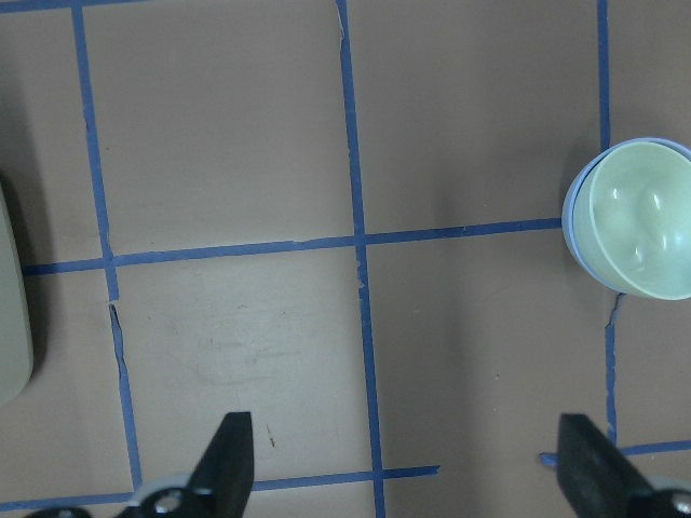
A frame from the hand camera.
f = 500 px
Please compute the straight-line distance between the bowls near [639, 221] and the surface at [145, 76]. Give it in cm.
about 48.6 centimetres
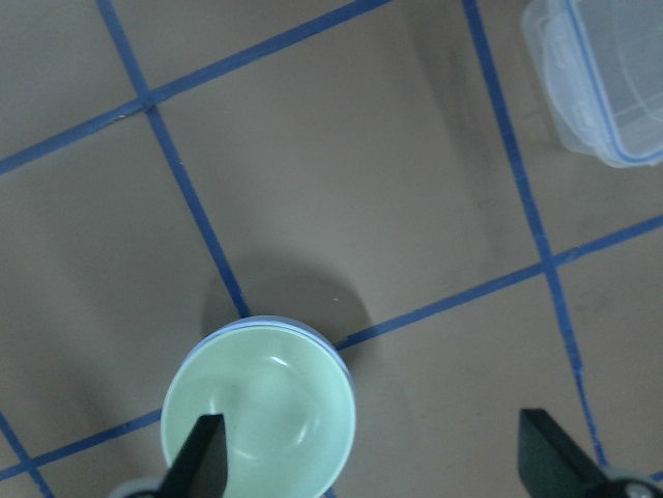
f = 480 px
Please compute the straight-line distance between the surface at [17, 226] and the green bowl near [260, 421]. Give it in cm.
about 25.1 centimetres
